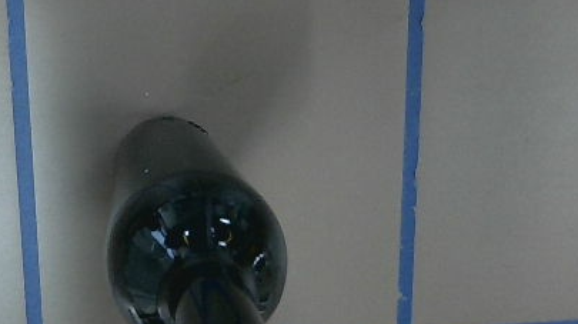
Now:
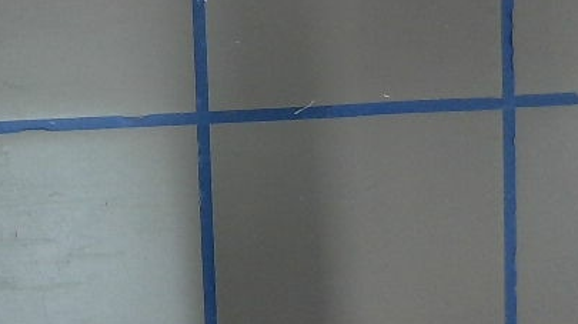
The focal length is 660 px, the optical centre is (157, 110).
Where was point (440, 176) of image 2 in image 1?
[326, 66]
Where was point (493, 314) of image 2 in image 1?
[385, 241]
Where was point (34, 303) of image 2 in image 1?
out of view
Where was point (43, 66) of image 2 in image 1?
out of view
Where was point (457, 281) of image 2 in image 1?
[343, 200]
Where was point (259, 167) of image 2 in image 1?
[90, 52]
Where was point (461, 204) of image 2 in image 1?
[352, 104]
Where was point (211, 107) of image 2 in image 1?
out of view
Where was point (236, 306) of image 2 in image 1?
[62, 232]
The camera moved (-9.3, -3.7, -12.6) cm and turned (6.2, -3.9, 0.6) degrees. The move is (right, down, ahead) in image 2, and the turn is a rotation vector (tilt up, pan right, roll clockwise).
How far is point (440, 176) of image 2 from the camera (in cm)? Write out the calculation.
In image 1: (326, 66)
Lens distortion: small
With the camera's turn undone = (326, 66) rotated by (-6.2, 3.9, -0.6) degrees = (374, 135)
Parallax in x = 374 - 440 = -66 px
Pixels from centre = 374 - 157 = 217 px
Depth = (focal length * move right - pixels from centre * move ahead) / parallax = (660 * (-9.3) - 217 * (-12.6)) / (-66) = (-6138 - (-2734.2)) / (-66) = -3403.8 / (-66) = 51.6 cm
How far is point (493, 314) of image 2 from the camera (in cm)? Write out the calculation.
In image 1: (385, 241)
Lens distortion: small
With the camera's turn undone = (385, 241) rotated by (-6.2, 3.9, -0.6) degrees = (446, 319)
Parallax in x = 446 - 493 = -47 px
Pixels from centre = 446 - 157 = 289 px
Depth = (focal length * move right - pixels from centre * move ahead) / parallax = (660 * (-9.3) - 289 * (-12.6)) / (-47) = (-6138 - (-3641.4)) / (-47) = -2496.6 / (-47) = 53.1 cm
